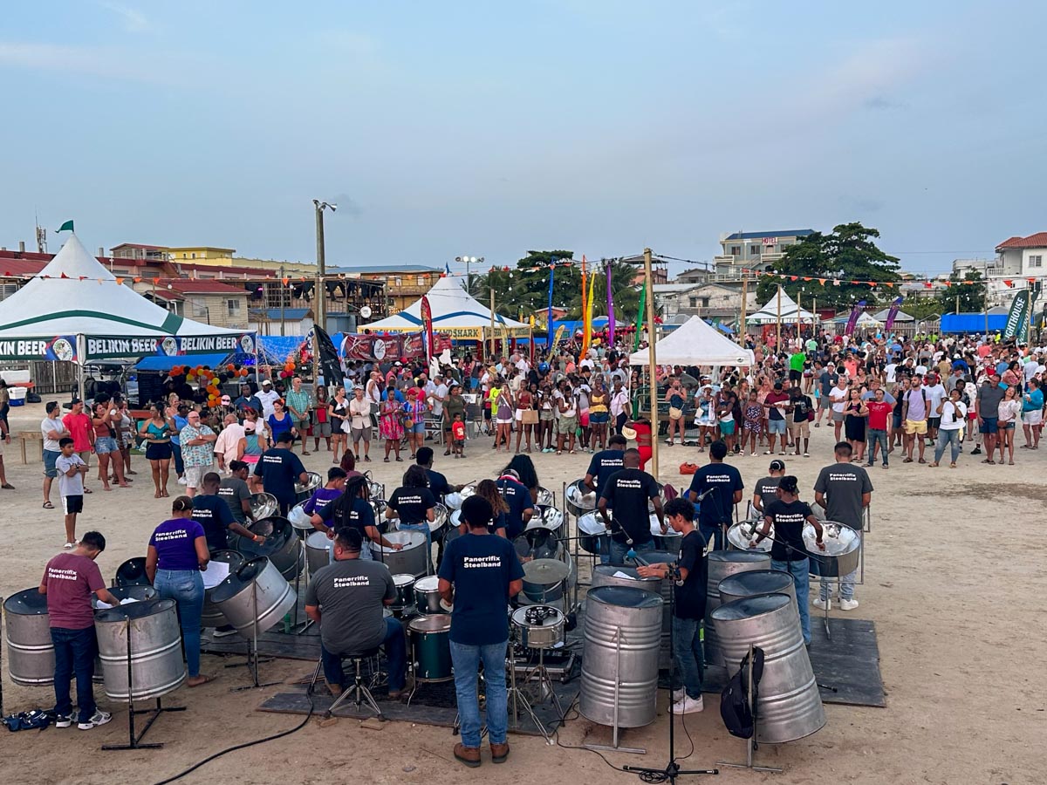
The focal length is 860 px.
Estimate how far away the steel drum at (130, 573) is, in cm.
754.3
